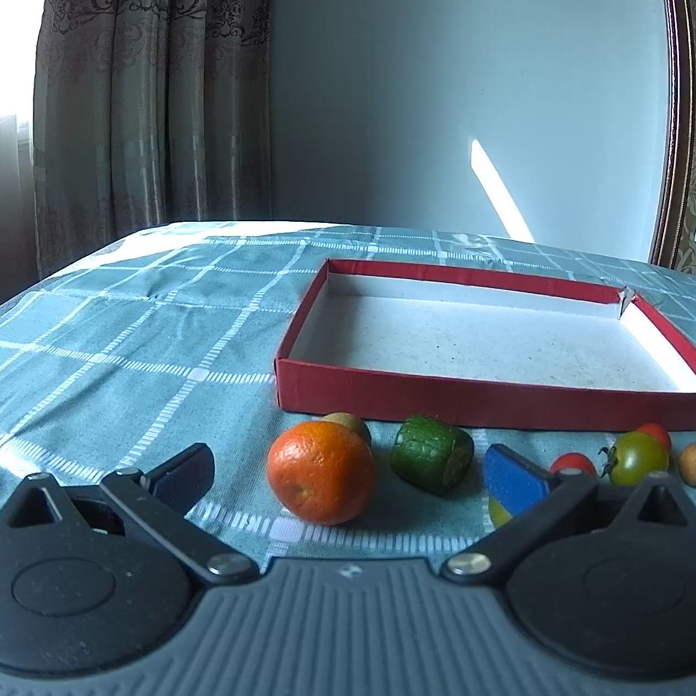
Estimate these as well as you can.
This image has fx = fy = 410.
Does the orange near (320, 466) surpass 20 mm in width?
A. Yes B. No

A

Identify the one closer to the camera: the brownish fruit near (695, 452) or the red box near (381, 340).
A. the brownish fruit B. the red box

A

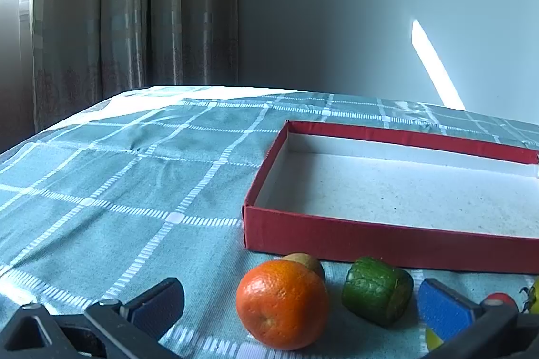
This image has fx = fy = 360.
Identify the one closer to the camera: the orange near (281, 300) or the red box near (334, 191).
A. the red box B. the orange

B

